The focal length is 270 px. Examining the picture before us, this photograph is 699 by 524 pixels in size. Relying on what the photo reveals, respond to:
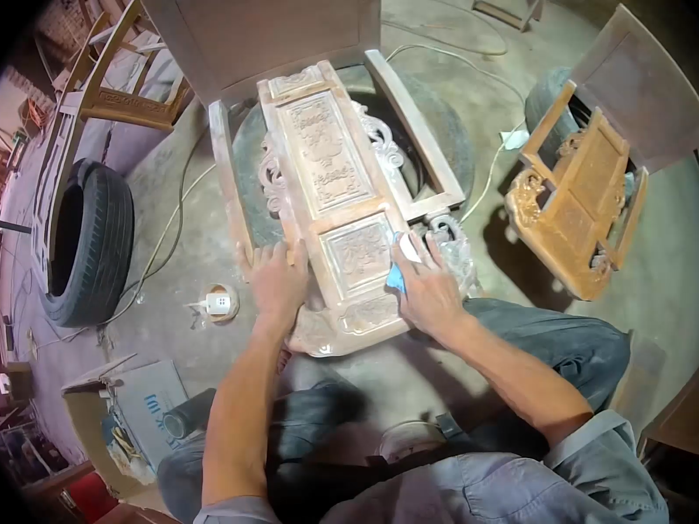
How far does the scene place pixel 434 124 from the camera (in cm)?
51.3

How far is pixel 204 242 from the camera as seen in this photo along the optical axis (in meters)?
0.670

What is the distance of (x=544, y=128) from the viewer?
1.636ft

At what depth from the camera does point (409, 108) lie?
0.471 m

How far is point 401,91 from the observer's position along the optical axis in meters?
0.473

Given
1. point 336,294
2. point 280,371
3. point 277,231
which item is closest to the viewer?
point 336,294

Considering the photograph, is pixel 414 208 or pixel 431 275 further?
pixel 414 208

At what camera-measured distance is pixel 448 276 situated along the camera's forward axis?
1.245 ft

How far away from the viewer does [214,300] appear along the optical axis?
1.960 feet

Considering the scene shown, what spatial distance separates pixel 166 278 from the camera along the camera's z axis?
647 millimetres

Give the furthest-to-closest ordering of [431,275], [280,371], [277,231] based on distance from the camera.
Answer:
[280,371] → [277,231] → [431,275]

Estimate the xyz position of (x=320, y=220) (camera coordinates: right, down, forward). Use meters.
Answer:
(-0.049, -0.071, 0.456)

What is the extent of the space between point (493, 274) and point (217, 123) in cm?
76.6

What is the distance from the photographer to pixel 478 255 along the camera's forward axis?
65.4 centimetres

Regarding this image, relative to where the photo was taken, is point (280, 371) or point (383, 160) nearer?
point (383, 160)

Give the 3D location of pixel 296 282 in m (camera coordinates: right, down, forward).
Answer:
(-0.083, 0.032, 0.414)

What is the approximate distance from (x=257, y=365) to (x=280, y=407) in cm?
17.2

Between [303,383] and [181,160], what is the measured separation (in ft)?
2.503

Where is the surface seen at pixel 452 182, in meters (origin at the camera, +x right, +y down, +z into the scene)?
(0.188, -0.148, 0.455)

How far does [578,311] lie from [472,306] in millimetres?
427

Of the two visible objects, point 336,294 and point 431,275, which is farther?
point 336,294

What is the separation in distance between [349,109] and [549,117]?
53.9 cm

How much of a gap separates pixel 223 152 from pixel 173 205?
36.1cm
